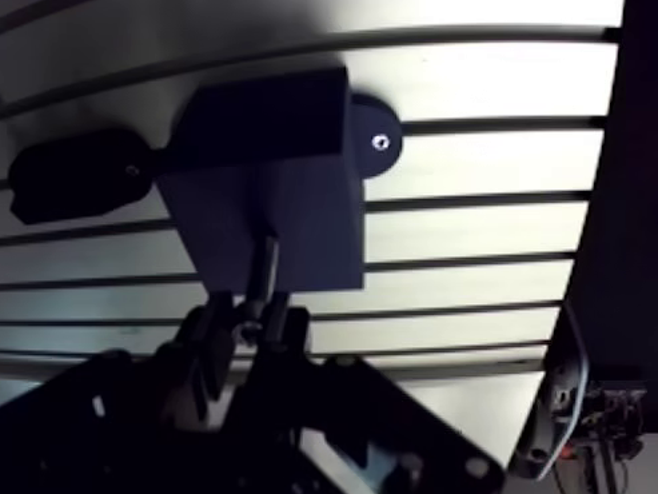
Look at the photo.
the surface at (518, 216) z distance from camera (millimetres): 283
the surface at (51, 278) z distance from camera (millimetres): 354
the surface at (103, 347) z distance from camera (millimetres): 419
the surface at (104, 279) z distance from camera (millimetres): 357
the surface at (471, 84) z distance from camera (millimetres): 227
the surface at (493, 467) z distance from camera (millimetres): 90
